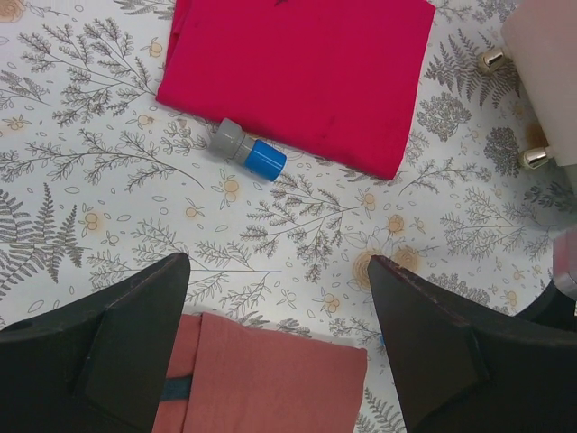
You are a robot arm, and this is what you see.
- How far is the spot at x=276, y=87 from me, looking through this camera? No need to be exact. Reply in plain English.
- Approximately 324mm.
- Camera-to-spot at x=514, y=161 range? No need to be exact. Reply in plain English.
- 418mm, roughly.
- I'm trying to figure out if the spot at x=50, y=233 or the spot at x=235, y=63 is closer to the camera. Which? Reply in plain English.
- The spot at x=50, y=233 is nearer.
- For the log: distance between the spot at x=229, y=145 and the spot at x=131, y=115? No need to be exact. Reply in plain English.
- ~90mm
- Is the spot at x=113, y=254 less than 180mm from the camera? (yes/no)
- no
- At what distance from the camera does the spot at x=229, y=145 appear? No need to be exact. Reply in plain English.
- The spot at x=229, y=145 sits about 296mm away.
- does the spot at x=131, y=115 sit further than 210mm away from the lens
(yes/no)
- yes
